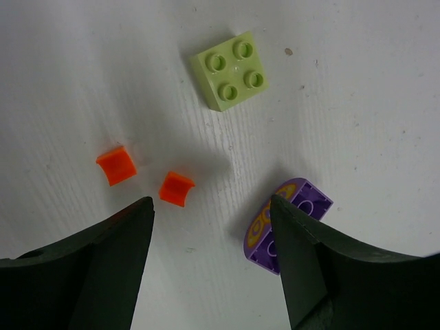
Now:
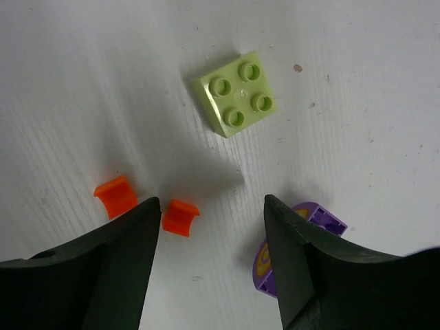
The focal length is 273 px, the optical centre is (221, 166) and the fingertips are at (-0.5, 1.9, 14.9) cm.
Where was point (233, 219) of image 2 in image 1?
[226, 193]
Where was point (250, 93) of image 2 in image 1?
[243, 70]
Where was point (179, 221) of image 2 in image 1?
[175, 191]
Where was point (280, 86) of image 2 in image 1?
[272, 68]
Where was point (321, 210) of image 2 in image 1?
[308, 185]
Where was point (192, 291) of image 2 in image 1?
[186, 262]
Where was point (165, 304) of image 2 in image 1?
[160, 274]
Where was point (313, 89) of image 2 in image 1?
[302, 72]
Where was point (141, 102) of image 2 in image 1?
[142, 77]
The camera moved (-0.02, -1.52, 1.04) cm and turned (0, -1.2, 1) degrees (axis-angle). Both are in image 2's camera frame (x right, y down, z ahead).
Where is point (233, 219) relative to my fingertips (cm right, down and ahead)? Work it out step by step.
In image 1: (226, 193)
Lens distortion: small
Without the rotation = (226, 193) rotated by (0, 1.2, -1) degrees = (232, 193)
Shift in y = 193 − 219 = -26 px
Pixels from centre = 193 − 166 = 27 px
Depth = (focal length × move down − pixels from centre × move ahead) ÷ shift = (273 × (-1.52) − 27 × 1.04) ÷ (-26) = (-414.96 − 28.08) ÷ (-26) = -443.04 ÷ (-26) = 17.0 cm
Right of the camera = (x − centre x) × depth ÷ focal length = (233 − 221) × 17.0 ÷ 273 = 0.7 cm
Down from the camera = (y − centre y) × depth ÷ focal length = (219 − 166) × 17.0 ÷ 273 = 3.3 cm
Offset = (right, down, depth) − fingertips = (0.7, 3.3, 17.0) − (-0.5, 1.9, 14.9) = (1.2, 1.4, 2.1) cm
Between the fingers? no
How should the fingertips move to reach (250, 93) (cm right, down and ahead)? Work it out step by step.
In image 1: (243, 70)
Lens distortion: small
Without the rotation = (243, 70) rotated by (0, 1.2, -1) degrees = (247, 69)
Shift in y = 69 − 93 = -24 px
Pixels from centre = 69 − 166 = -97 px
Depth = (focal length × move down − pixels from centre × move ahead) ÷ shift = (273 × (-1.52) − (-97) × 1.04) ÷ (-24) = (-414.96 − (-100.88)) ÷ (-24) = -314.08 ÷ (-24) = 13.1 cm
Right of the camera = (x − centre x) × depth ÷ focal length = (250 − 221) × 13.1 ÷ 273 = 1.4 cm
Down from the camera = (y − centre y) × depth ÷ focal length = (93 − 166) × 13.1 ÷ 273 = -3.5 cm
Offset = (right, down, depth) − fingertips = (1.4, -3.5, 13.1) − (-0.5, 1.9, 14.9) = (1.9, -5.4, -1.8) cm
Between the fingers? no
